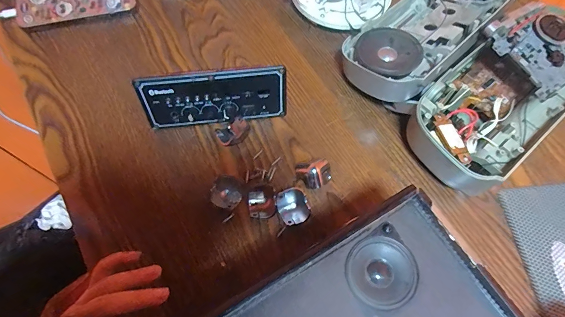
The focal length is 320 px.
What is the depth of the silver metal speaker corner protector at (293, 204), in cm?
32.7
